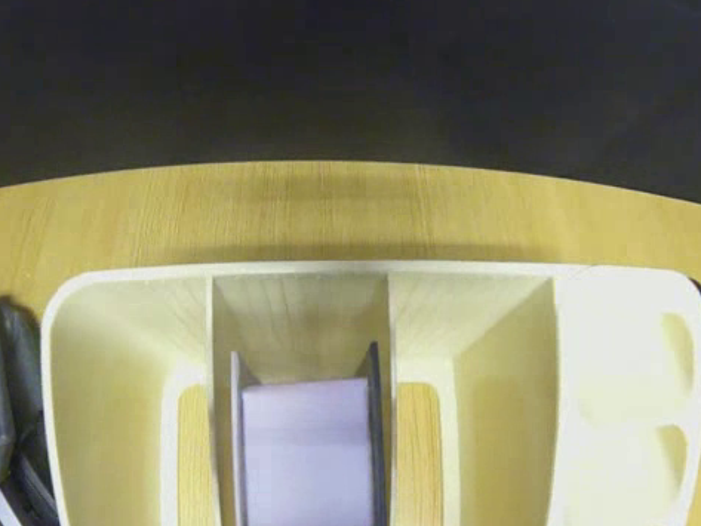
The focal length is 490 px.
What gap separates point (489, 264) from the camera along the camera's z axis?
221 millimetres

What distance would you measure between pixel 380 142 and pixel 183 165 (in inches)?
7.53

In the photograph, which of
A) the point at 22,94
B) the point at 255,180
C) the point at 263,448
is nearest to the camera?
the point at 263,448

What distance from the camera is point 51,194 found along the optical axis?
0.424 metres

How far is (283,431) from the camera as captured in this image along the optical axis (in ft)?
0.391

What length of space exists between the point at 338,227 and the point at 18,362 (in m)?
0.316

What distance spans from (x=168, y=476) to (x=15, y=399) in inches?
5.80

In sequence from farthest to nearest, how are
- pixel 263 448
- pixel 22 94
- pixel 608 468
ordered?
pixel 22 94 → pixel 608 468 → pixel 263 448

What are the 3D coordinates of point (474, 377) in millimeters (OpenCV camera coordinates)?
(92, 90, 325)

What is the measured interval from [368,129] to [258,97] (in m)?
0.106

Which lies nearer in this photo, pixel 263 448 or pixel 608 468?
pixel 263 448

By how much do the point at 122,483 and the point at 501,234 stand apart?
1.332 ft

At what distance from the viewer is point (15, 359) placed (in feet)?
1.054

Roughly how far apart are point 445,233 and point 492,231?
50mm

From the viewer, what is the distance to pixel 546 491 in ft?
0.658

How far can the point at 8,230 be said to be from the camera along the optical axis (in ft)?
1.311

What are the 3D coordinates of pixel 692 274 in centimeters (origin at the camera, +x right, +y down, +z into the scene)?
(40.2, -0.9, 45.1)

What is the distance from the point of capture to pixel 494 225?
1.483ft

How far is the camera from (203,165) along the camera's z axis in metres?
0.448

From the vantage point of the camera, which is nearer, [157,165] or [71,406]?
[71,406]

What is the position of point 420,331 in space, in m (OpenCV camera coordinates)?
(0.045, 0.048, 0.299)

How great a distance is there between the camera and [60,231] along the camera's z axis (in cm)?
40.5

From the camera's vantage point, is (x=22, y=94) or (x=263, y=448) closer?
(x=263, y=448)
